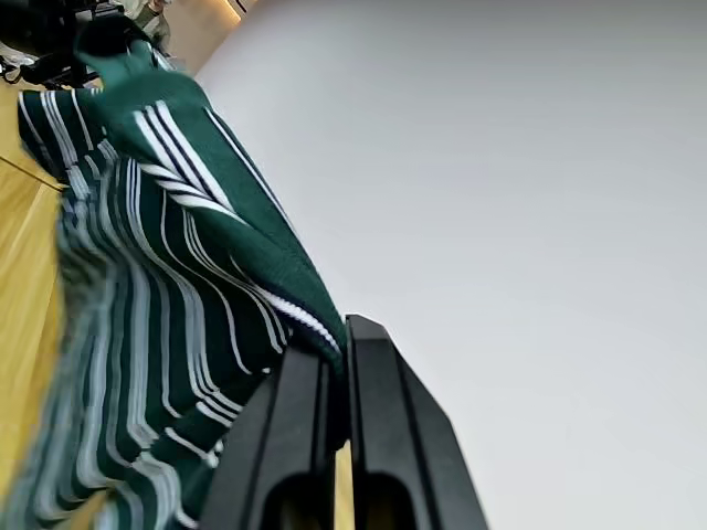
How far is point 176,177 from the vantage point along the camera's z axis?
0.314 ft

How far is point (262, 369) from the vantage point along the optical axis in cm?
11.0

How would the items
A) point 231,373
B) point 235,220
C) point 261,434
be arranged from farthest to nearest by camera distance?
point 231,373
point 235,220
point 261,434

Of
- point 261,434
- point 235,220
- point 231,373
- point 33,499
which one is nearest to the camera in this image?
point 261,434

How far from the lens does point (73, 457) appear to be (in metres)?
0.153

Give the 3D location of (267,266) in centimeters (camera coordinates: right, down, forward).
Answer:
(-1.9, -0.4, 7.4)

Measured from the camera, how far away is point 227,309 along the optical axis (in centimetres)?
11.4

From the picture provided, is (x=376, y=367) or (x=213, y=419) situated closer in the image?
(x=376, y=367)

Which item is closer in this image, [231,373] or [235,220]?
[235,220]

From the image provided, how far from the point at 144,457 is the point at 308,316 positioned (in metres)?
0.112

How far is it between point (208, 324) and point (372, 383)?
78 mm

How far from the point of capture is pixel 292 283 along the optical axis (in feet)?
0.241

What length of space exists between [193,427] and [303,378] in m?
0.078

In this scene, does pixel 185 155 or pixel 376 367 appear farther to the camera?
pixel 185 155

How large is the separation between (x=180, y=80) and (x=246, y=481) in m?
0.114

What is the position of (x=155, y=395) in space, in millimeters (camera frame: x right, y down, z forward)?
(-111, 63, 189)

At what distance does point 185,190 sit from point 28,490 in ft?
0.623

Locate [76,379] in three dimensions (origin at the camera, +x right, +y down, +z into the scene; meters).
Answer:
(-0.140, 0.048, 0.170)

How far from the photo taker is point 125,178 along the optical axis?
0.153m

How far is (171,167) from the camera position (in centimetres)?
9.8

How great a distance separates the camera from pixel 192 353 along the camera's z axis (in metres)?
0.125

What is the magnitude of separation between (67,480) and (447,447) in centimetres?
17.8

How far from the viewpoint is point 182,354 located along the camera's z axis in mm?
128
